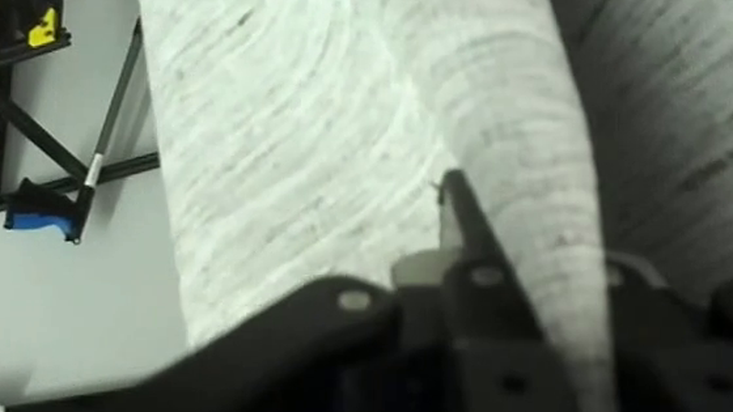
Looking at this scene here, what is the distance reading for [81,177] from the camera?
1.594m

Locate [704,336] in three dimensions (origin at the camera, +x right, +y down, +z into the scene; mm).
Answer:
(40, 15, 119)

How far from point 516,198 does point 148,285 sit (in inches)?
57.99

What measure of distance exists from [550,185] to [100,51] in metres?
1.738

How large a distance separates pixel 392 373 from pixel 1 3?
1.306 m

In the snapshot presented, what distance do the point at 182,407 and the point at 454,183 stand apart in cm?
6.3

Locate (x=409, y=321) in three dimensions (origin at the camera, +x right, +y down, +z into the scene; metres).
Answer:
(0.005, 0.015, 0.128)

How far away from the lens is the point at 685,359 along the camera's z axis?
10.7 cm

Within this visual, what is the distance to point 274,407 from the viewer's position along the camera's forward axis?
10.7 cm

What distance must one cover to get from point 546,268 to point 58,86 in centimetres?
173.8

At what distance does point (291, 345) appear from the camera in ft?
0.369

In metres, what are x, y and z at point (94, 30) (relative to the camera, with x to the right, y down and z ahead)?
(-0.521, -0.336, 1.790)

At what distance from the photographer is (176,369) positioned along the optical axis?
0.109m

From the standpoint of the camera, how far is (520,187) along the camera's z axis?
14.2 centimetres

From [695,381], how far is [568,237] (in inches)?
1.45

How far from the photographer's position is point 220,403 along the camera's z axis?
0.336ft

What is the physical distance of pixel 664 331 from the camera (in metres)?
0.116

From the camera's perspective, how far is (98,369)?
1.508 metres
